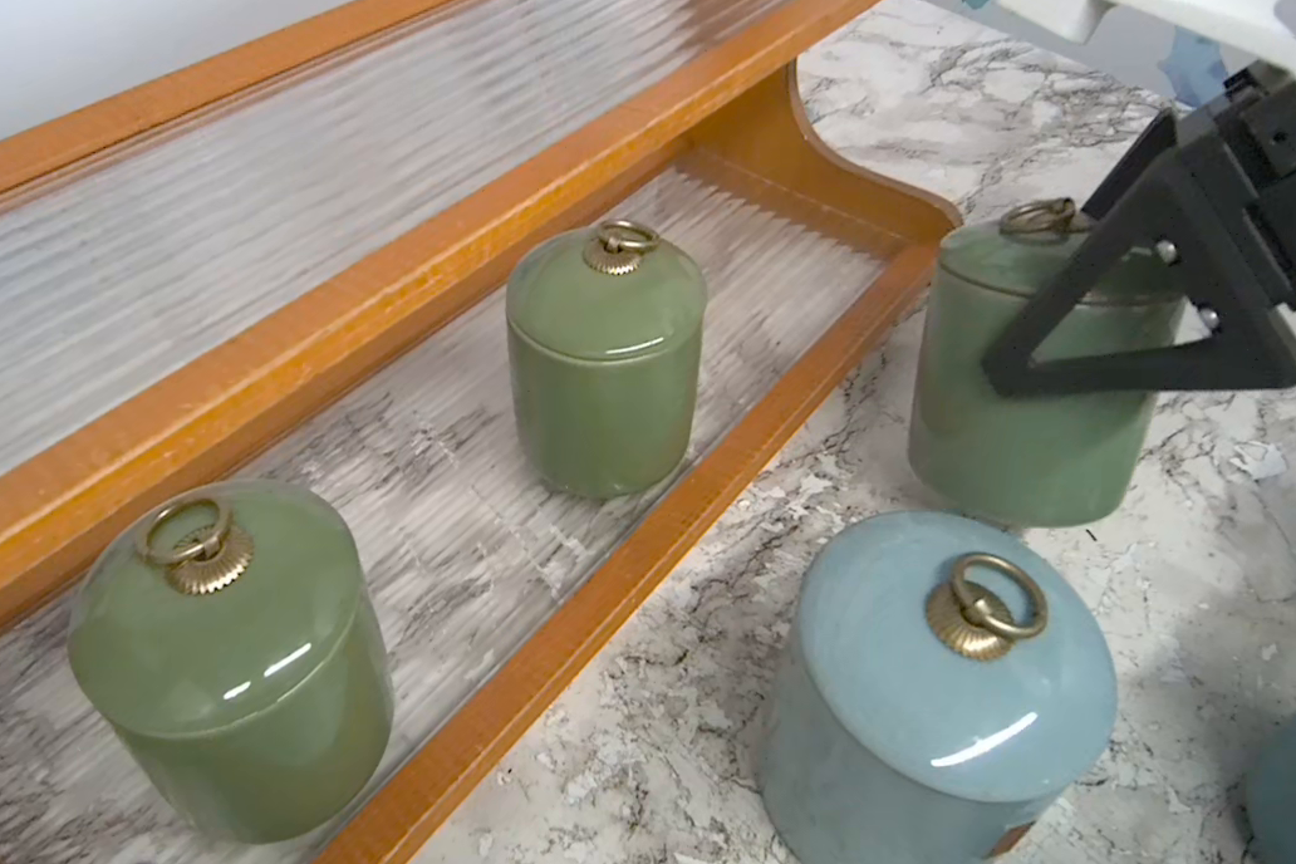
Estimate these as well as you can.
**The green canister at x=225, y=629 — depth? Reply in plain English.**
The camera sees the green canister at x=225, y=629 at a depth of 207 millimeters.

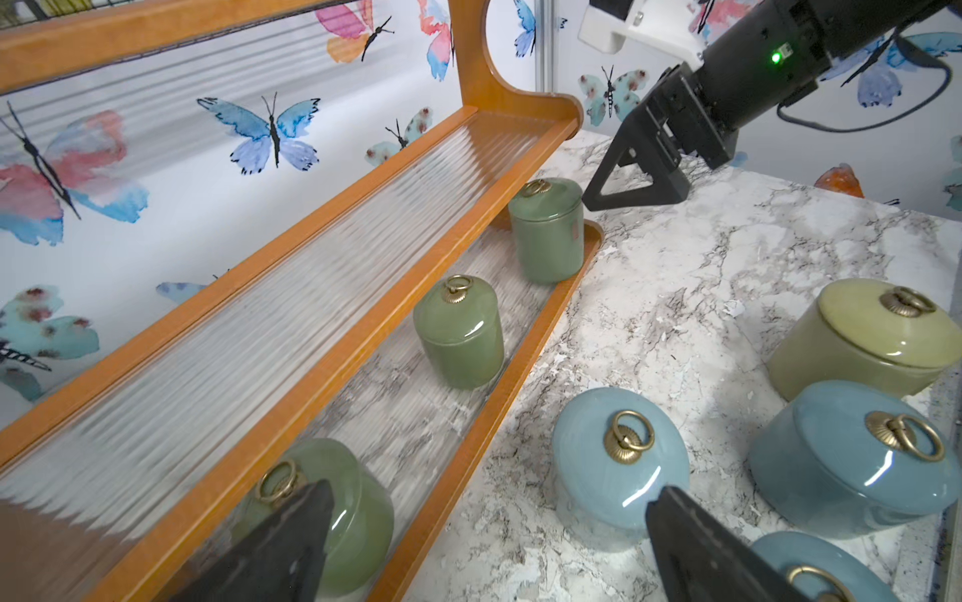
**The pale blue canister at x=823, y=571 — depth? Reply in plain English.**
The camera sees the pale blue canister at x=823, y=571 at a depth of 159 millimeters.

